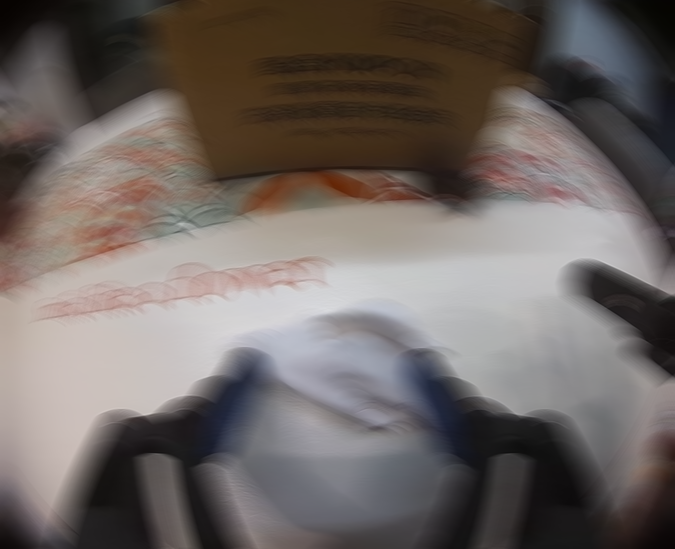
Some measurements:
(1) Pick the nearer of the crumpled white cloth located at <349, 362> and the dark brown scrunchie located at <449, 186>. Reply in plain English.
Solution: That would be the crumpled white cloth.
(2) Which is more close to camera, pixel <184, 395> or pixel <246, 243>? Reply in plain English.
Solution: Pixel <184, 395> sits closer.
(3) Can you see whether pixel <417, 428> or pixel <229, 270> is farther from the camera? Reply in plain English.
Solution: Pixel <229, 270>.
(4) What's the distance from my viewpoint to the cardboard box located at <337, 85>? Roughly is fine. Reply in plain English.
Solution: Estimated at 122 millimetres.
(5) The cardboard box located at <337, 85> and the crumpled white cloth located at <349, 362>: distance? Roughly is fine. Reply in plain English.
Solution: I'd say 155 millimetres.
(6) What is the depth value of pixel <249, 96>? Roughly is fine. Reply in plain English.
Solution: Roughly 123 millimetres from the viewpoint.
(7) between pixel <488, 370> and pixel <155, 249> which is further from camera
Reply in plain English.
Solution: My answer is pixel <155, 249>.
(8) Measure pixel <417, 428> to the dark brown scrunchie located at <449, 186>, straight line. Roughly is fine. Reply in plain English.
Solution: approx 151 millimetres
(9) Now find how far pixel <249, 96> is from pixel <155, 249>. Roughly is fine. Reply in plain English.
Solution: Estimated: 126 millimetres.
